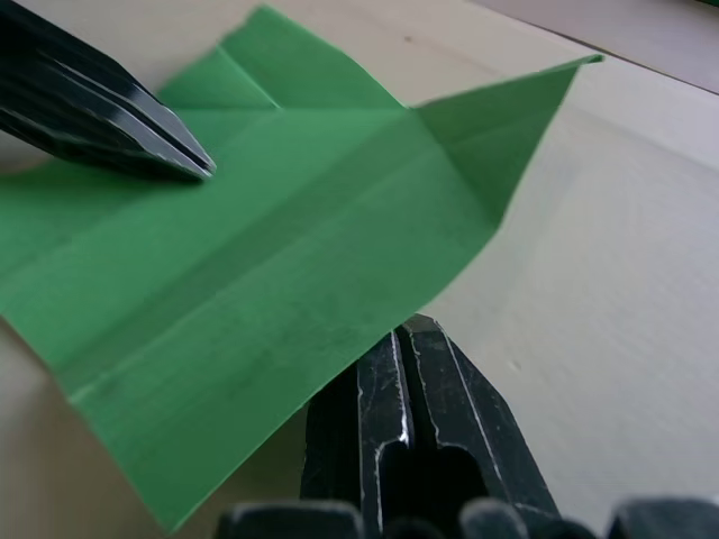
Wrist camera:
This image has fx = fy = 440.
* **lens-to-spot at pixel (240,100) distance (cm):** 16.0
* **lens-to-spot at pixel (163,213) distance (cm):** 13.1
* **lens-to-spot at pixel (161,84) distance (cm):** 16.5
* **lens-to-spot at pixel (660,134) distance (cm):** 14.8
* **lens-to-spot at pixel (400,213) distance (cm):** 11.3
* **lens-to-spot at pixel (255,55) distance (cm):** 17.4
